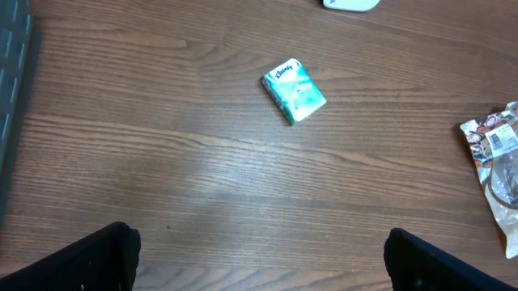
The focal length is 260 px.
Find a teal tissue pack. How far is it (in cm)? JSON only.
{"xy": [297, 96], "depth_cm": 33.7}
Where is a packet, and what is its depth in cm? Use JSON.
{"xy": [491, 130], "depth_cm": 39.8}
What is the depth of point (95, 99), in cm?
31.0
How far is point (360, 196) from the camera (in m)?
0.371
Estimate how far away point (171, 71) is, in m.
0.334
